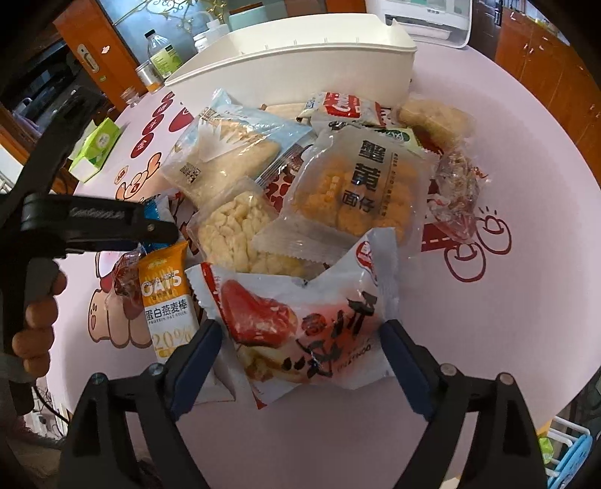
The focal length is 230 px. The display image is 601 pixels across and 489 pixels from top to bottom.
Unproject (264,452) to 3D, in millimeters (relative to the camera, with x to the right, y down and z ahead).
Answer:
(-26, 139, 120)

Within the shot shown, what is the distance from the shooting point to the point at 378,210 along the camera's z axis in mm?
123

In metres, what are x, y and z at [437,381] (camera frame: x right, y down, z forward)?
(0.047, 0.042, 0.061)

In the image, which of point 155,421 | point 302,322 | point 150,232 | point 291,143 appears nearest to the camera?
point 155,421

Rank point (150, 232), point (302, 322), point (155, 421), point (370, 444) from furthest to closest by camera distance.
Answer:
point (150, 232) > point (370, 444) > point (302, 322) > point (155, 421)

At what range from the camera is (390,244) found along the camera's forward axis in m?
0.105

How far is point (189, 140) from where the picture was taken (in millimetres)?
203

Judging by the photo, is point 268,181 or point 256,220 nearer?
point 256,220

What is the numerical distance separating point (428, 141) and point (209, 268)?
0.721 ft

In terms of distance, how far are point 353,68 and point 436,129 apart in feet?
0.334

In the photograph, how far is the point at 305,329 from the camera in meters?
0.090

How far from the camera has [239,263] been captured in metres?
0.140

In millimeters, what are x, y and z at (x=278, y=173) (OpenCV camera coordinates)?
(-19, -72, 183)

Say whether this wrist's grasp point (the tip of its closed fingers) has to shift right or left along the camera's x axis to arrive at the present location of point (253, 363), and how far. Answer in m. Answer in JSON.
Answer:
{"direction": "left", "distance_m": 0.023}

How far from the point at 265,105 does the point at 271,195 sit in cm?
14.2

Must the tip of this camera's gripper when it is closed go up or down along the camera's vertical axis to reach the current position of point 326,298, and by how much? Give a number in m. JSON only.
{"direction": "up", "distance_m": 0.019}

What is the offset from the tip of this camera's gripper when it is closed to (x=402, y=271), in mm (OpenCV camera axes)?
(70, -28, 21)

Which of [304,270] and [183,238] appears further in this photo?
[183,238]

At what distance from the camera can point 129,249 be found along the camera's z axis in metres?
0.177

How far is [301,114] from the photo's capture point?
7.01 inches

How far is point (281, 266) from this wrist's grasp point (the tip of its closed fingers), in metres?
0.035

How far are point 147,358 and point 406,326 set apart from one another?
217 millimetres

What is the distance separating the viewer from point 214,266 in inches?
3.91

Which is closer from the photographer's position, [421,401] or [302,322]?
[421,401]

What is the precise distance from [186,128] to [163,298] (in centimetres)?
27.7

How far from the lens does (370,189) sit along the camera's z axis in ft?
0.410

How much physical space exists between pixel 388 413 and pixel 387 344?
6.9 centimetres
